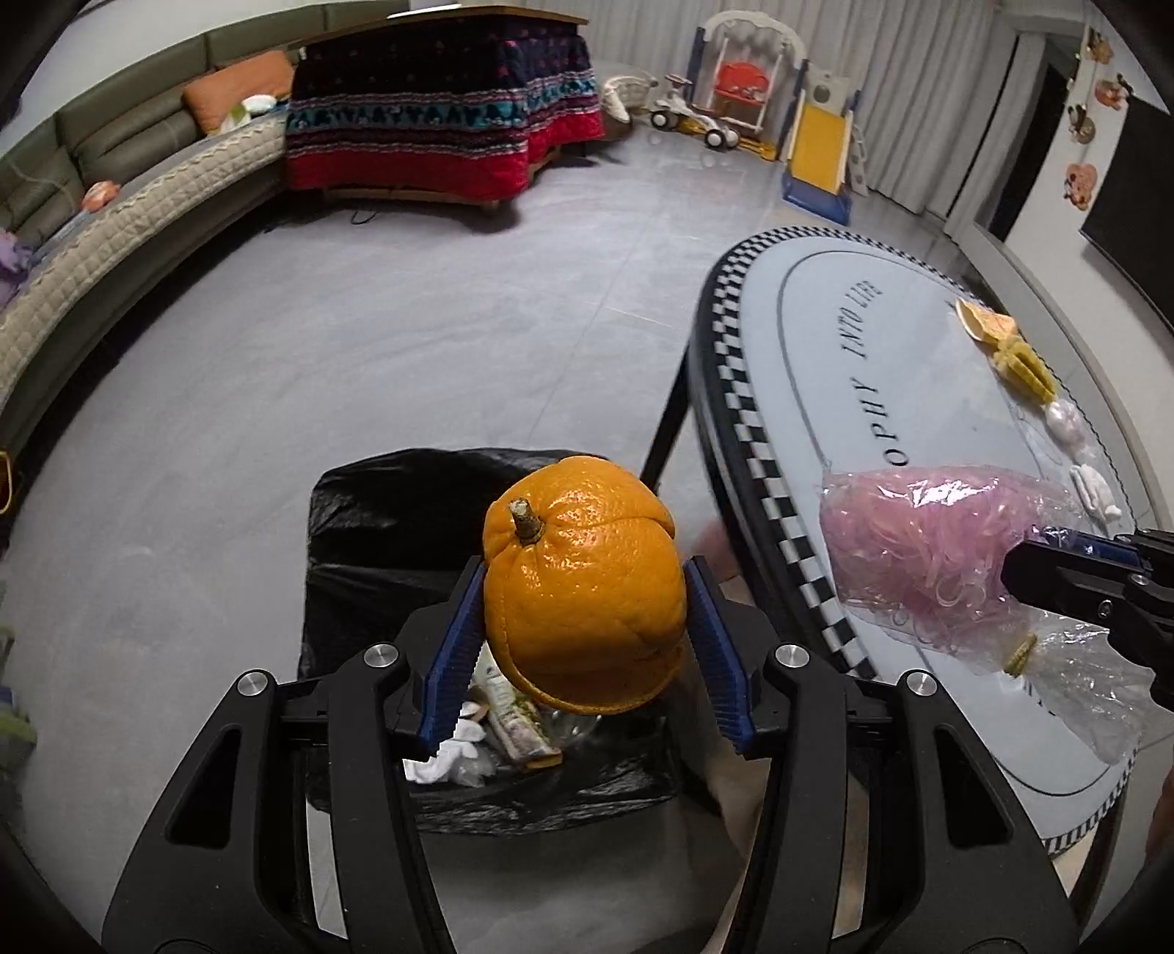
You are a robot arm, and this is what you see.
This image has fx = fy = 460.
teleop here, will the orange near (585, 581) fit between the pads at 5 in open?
yes
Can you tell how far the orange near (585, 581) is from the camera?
roughly 3.7 in
